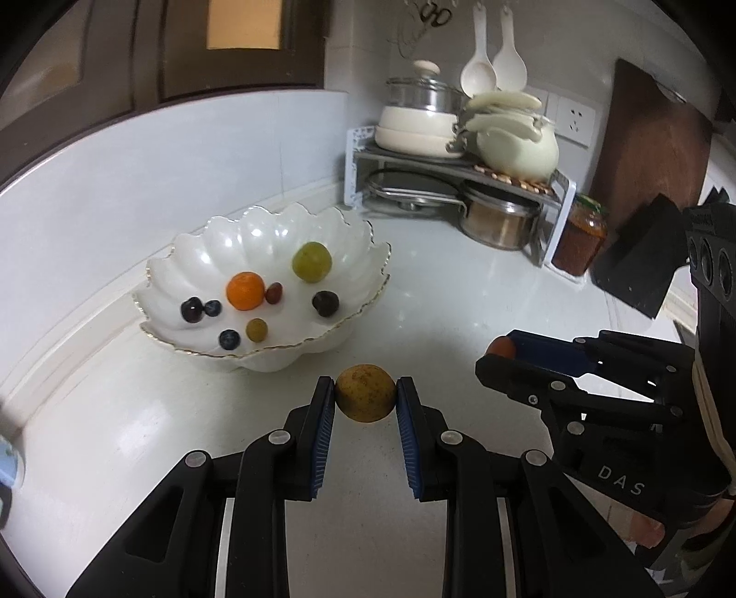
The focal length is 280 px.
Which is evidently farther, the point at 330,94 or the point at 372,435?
the point at 330,94

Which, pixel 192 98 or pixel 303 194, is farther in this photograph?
pixel 303 194

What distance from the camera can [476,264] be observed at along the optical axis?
16.72 inches

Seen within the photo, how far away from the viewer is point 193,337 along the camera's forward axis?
0.840 ft

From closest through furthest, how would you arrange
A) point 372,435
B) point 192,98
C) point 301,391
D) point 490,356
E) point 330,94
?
point 490,356, point 372,435, point 301,391, point 192,98, point 330,94

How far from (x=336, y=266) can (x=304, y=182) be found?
24.4cm

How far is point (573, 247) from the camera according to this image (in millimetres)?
390

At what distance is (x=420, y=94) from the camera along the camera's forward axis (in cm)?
36.2

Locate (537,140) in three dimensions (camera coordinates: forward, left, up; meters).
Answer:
(0.294, -0.246, 0.245)

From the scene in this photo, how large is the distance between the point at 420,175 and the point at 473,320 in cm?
44.0

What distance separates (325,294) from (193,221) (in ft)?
0.765

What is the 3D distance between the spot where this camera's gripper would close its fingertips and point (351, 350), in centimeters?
15.2

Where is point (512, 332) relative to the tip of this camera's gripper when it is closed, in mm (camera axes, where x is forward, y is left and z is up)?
(24, -89, 22)

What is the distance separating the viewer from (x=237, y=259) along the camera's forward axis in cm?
36.4

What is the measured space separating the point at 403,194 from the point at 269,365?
0.366 m

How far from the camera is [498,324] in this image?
32.2 cm

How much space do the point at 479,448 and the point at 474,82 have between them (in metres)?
0.564

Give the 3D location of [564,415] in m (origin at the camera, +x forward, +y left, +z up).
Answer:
(0.087, -0.079, -0.041)

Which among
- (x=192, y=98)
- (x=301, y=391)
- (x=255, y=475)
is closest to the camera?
(x=255, y=475)

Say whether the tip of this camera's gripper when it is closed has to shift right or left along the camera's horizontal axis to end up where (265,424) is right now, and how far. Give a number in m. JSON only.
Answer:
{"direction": "left", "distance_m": 0.083}

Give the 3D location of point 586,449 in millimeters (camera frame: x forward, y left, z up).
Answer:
(63, -72, -45)

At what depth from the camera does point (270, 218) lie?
382 millimetres

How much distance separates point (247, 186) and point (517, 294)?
1.456 feet

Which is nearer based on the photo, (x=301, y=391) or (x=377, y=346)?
(x=301, y=391)

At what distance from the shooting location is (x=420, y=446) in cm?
7.6

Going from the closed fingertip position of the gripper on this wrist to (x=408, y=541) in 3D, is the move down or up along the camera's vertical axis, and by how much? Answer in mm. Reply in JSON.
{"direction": "down", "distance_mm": 125}

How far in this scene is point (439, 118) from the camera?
0.382 metres
